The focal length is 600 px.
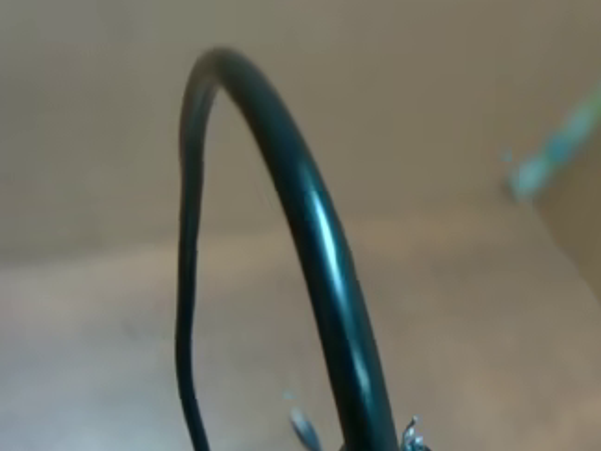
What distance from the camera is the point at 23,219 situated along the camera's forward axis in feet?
2.070

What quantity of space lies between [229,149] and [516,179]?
1.840 feet

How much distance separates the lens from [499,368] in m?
0.798

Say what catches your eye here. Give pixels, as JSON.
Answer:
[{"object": "cable", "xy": [264, 128]}]

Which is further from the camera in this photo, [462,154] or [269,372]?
[462,154]

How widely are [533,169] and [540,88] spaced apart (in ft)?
0.759

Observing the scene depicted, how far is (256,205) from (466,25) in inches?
12.70

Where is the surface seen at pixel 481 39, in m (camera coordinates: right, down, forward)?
(0.209, -0.214, 0.683)

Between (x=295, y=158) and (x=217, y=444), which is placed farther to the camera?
(x=217, y=444)

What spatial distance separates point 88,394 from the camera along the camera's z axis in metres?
0.608

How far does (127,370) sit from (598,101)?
0.778 meters

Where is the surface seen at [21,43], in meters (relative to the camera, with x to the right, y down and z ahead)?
(-0.202, -0.133, 0.487)

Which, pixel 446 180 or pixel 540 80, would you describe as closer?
pixel 540 80

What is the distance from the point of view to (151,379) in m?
0.637

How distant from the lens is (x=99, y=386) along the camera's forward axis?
616 millimetres

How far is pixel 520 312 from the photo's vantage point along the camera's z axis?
882mm

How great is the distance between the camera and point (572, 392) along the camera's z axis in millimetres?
813

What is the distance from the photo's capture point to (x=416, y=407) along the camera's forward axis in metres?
0.716
